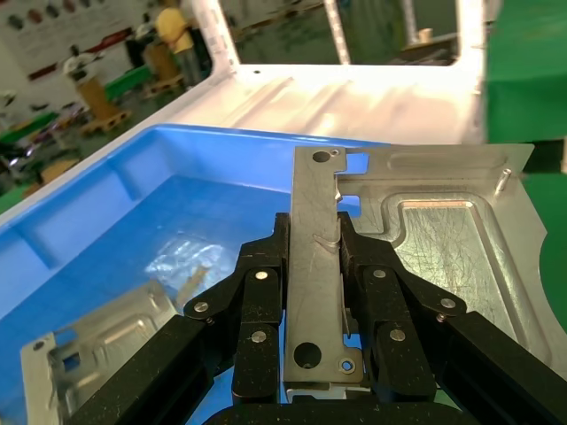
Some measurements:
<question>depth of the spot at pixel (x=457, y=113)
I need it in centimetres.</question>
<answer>Approx. 49.2 centimetres.</answer>
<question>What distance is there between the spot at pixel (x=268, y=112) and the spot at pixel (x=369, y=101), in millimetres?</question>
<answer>Approx. 162 millimetres.</answer>
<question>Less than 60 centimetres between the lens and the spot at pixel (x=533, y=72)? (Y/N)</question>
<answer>N.</answer>
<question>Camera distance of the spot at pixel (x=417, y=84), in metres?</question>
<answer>Approx. 0.587 metres.</answer>
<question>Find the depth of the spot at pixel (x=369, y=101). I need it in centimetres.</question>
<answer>Approx. 58.8 centimetres.</answer>
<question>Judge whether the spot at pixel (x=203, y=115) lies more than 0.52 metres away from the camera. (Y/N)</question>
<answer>Y.</answer>
